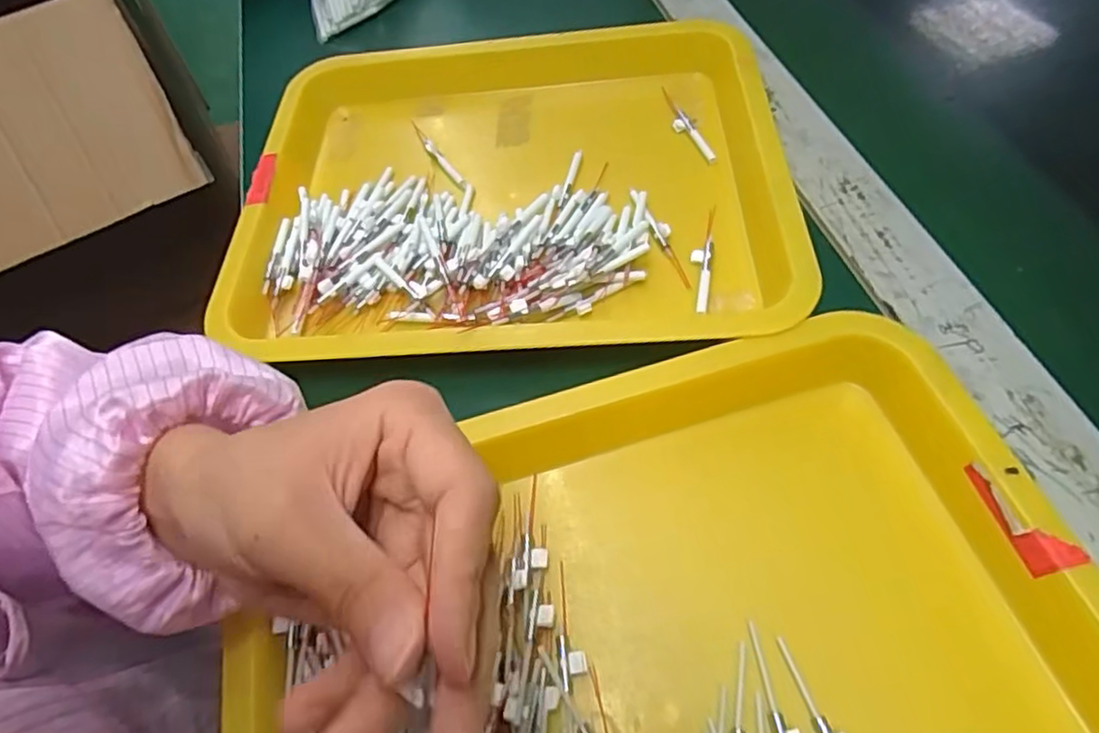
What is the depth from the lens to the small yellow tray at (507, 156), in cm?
42.9
